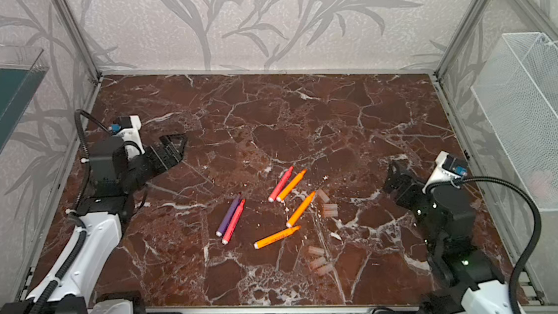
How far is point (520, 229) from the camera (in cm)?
93.0
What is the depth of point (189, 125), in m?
1.102
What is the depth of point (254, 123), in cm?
110.3
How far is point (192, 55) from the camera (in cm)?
122.7
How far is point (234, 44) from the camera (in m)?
1.198
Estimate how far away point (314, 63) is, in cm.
126.5
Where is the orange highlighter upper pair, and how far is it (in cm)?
(280, 197), 94.1 cm
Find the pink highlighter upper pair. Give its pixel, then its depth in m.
(290, 170), 0.999 m
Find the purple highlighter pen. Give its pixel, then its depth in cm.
(234, 204), 93.4 cm
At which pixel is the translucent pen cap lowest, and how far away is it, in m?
(320, 263), 0.841 m
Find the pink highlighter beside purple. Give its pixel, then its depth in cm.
(239, 212), 91.6 cm
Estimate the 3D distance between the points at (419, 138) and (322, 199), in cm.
36.7
